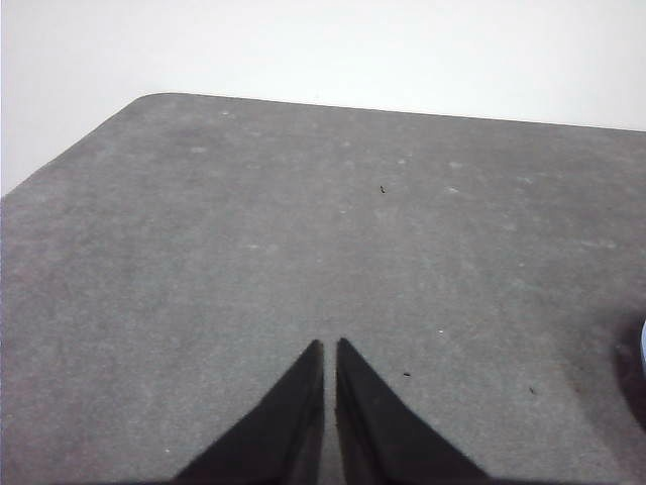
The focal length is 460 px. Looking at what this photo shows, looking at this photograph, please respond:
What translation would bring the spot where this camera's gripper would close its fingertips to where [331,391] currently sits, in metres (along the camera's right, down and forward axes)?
(0.000, 0.054, 0.135)

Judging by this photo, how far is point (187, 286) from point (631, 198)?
47.5cm

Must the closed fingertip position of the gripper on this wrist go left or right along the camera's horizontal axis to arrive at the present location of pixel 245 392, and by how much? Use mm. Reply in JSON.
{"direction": "left", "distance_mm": 48}

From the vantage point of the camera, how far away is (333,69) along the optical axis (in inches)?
26.70

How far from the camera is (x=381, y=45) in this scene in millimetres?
659

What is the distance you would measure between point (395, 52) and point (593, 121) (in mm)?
331

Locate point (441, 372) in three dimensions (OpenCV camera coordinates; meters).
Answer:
(0.067, 0.078, 0.276)

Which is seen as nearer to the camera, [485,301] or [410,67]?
[485,301]

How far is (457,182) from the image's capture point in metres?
0.508

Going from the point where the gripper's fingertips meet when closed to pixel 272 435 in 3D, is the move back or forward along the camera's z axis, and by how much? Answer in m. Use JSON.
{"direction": "back", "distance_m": 0.046}

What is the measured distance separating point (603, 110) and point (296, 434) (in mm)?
794

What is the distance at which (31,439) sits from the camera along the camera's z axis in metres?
0.221

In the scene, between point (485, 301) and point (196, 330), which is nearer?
point (196, 330)

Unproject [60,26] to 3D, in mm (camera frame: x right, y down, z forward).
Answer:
(-381, -305, 647)

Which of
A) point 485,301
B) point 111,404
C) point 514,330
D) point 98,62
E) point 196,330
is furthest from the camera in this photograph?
point 98,62

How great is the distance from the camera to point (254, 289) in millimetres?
327

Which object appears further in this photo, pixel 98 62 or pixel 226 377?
pixel 98 62

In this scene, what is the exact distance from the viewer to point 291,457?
2.96 inches

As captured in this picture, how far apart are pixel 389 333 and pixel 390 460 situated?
0.763 ft

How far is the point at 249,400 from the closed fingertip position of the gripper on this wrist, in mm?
144

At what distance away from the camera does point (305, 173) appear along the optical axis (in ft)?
1.639

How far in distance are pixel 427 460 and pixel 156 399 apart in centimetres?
21.1

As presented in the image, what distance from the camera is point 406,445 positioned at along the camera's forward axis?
74 mm

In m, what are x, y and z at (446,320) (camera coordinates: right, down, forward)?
(0.080, 0.053, 0.315)

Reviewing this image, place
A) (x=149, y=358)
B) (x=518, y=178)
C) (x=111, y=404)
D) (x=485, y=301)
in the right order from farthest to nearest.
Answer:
1. (x=518, y=178)
2. (x=485, y=301)
3. (x=149, y=358)
4. (x=111, y=404)

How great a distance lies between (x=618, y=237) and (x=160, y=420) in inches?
16.39

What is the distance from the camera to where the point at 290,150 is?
1.815 feet
